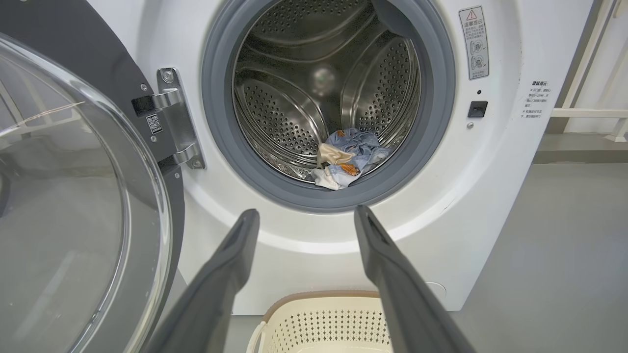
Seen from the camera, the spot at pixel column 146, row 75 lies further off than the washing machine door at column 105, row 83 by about 2.7 in.
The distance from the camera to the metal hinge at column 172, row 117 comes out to 11.4 in.
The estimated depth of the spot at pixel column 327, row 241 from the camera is 16.7 in.
